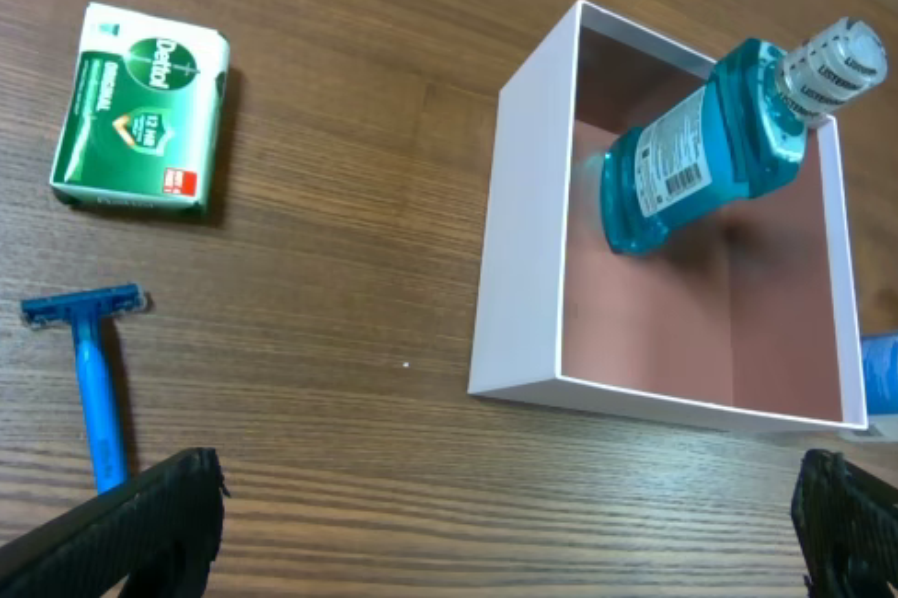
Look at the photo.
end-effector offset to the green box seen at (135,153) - left: 16 centimetres, up: 1 centimetre, forward: 17 centimetres
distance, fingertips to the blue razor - 22 centimetres
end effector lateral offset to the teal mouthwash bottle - right: 10 centimetres
